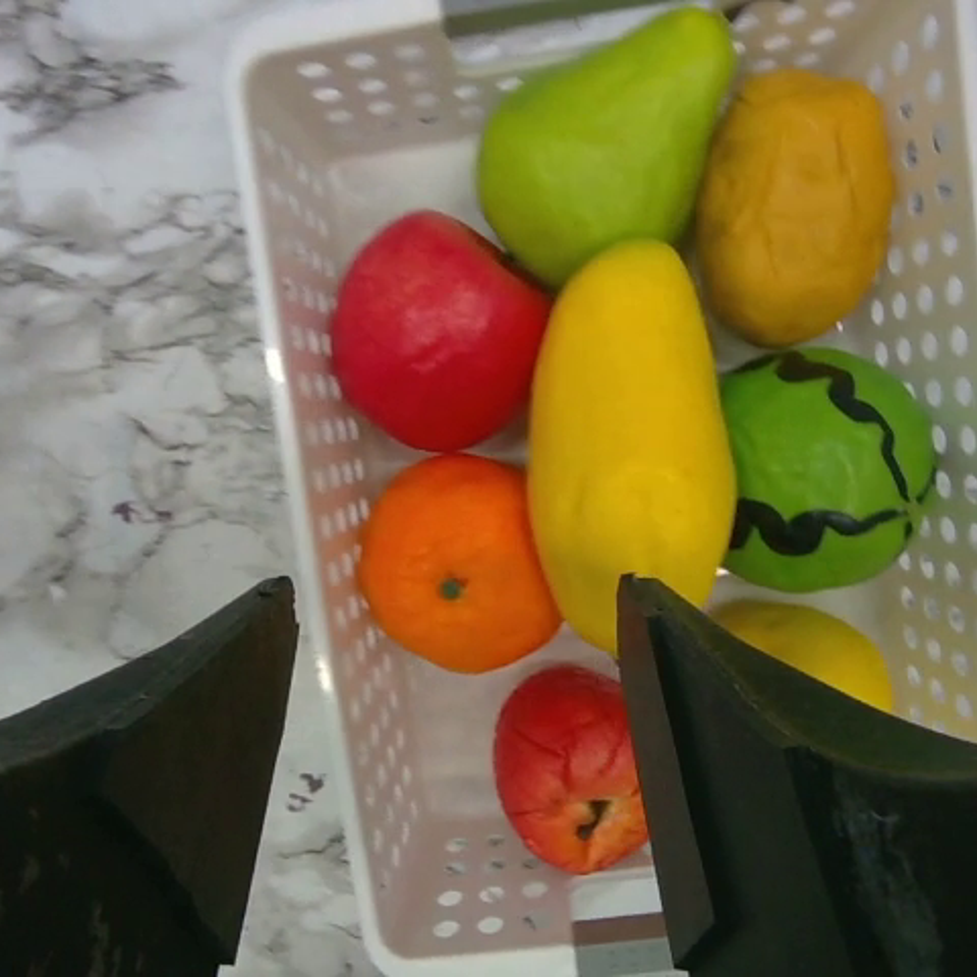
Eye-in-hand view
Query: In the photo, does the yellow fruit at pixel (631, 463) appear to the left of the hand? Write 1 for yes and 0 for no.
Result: 0
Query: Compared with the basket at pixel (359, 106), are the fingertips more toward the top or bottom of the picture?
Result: bottom
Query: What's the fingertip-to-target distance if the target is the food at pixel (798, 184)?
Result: 178 mm
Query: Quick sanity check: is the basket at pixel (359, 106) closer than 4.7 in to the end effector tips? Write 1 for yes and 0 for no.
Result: 0
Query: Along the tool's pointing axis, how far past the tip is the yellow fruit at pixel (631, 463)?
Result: 62 mm
